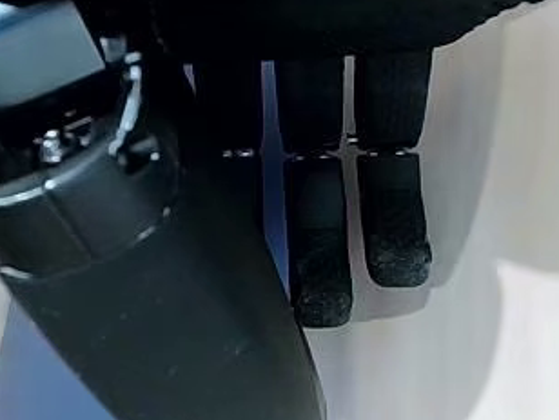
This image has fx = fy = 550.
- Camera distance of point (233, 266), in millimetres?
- Roughly 64 millimetres
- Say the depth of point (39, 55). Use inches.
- Roughly 2.1 inches
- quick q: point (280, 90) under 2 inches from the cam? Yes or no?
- No
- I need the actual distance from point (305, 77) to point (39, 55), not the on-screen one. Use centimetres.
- Roughly 7.7 centimetres
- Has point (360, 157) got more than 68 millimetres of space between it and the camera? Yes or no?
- Yes
